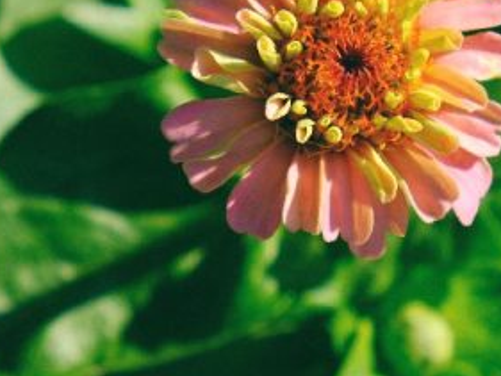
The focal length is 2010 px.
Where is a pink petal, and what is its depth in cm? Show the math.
Location: (209, 125)
Edges: (168, 139), (261, 106)
Size in the image = √((261 - 168)² + (139 - 106)²) = 99 px
True size ≈ 1.4 cm
Distance = focal length × true size / size in the image = 2010 × 1.4 / 99 = 28.4 cm
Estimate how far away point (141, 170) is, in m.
0.321
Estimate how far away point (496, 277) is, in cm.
33.1
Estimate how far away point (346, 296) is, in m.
0.335
